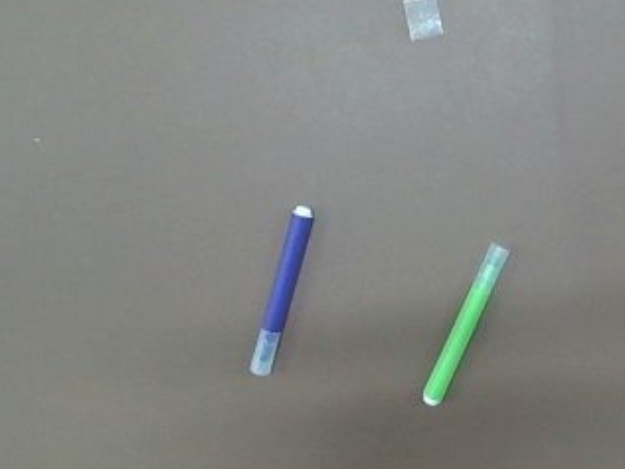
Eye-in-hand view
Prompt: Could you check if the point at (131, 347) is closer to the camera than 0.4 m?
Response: no

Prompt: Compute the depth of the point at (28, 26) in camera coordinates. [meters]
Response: 0.604 m

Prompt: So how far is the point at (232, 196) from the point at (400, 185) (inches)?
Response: 5.0 in

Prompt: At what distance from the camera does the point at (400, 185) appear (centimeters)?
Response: 56.8 cm

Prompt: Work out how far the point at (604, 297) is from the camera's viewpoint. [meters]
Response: 0.550 m

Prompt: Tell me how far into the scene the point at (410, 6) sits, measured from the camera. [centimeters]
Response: 55.2 cm

